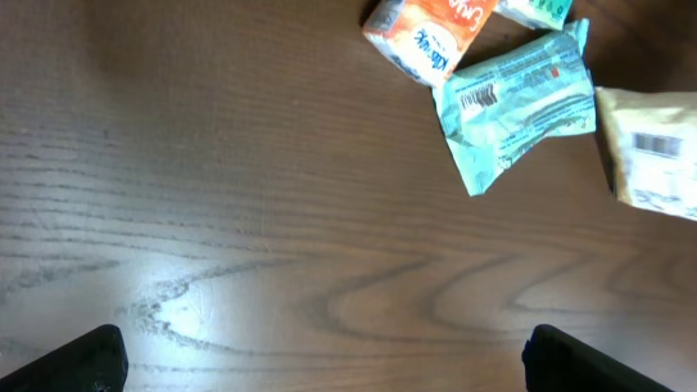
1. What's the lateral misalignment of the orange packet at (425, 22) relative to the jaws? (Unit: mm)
55 right
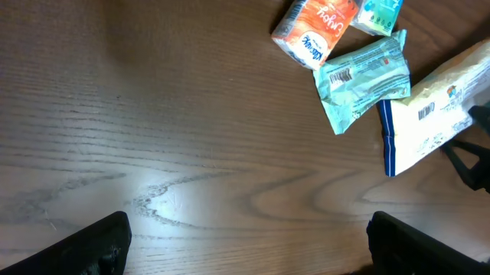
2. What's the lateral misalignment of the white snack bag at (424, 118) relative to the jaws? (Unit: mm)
226 right
